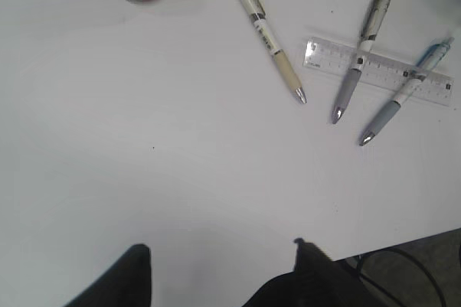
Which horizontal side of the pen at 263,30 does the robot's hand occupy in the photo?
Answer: left
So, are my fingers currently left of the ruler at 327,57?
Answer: yes
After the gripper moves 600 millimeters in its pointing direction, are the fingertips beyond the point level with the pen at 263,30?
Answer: yes
